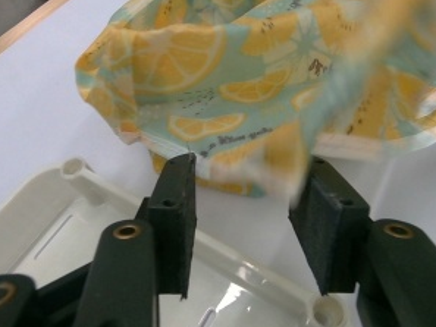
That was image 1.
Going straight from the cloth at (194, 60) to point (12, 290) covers 13.1 cm.
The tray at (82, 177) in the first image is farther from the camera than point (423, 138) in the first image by 3.5 cm.
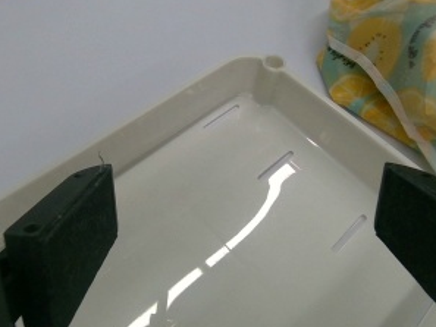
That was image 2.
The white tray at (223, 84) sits 23.1 cm from the camera.
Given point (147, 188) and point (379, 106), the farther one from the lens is point (379, 106).
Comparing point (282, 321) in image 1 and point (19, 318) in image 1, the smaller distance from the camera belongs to point (19, 318) in image 1.
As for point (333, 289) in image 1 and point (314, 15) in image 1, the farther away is point (314, 15) in image 1.
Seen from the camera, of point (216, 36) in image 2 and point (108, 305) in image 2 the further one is point (216, 36) in image 2.
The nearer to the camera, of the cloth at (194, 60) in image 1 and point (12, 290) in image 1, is point (12, 290) in image 1.
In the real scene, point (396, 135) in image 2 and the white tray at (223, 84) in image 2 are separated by 13.4 cm, point to point.
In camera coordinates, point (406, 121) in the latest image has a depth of 22.7 cm.
